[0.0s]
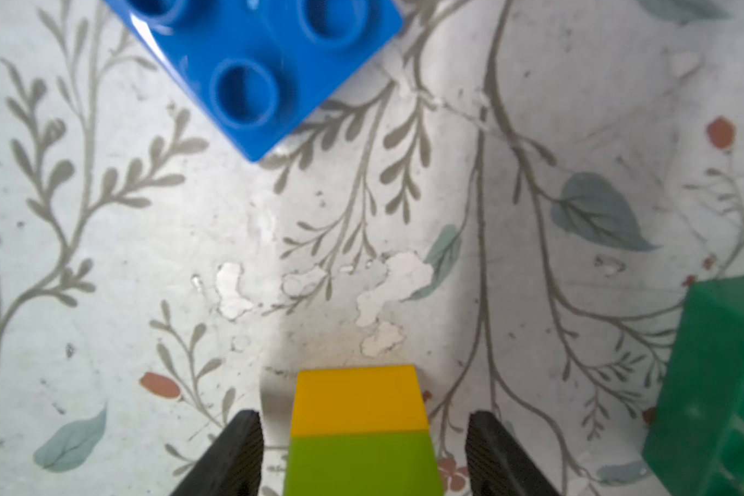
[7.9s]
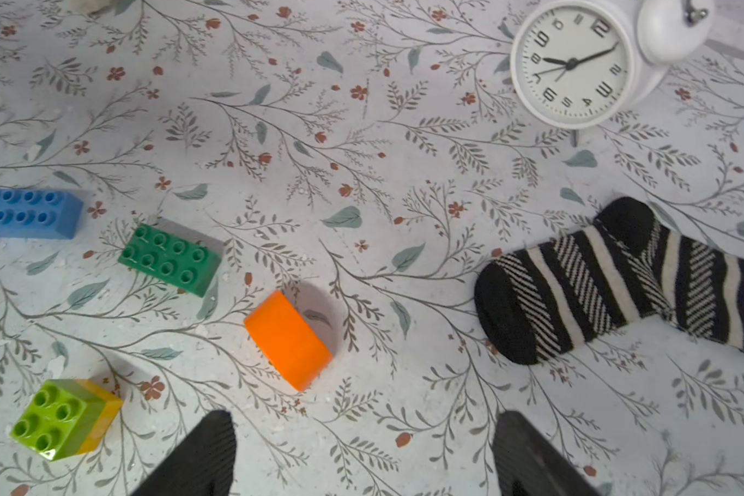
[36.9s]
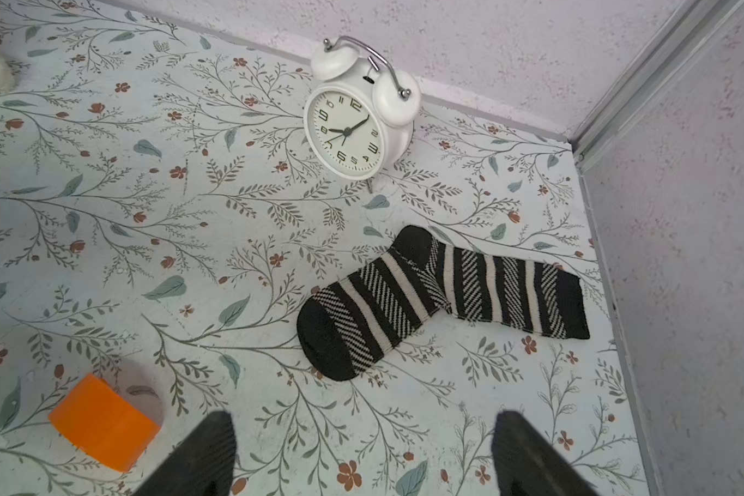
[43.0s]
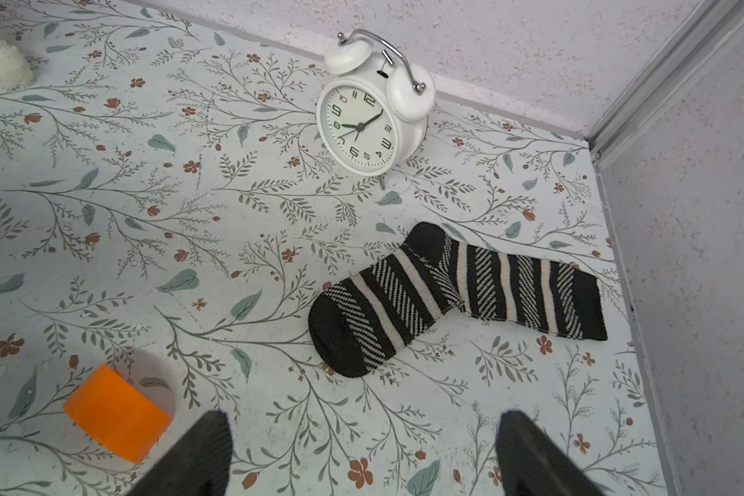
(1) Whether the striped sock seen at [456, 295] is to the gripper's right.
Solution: Yes
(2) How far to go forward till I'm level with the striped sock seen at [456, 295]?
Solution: 22.2 cm
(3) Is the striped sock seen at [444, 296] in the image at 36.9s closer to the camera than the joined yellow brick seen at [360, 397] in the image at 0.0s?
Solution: No
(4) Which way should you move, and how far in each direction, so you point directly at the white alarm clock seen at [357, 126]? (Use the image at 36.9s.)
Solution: 0.9 cm to the left, 0.5 cm up
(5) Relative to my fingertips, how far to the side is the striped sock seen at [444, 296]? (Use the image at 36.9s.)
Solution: 7.9 cm to the right
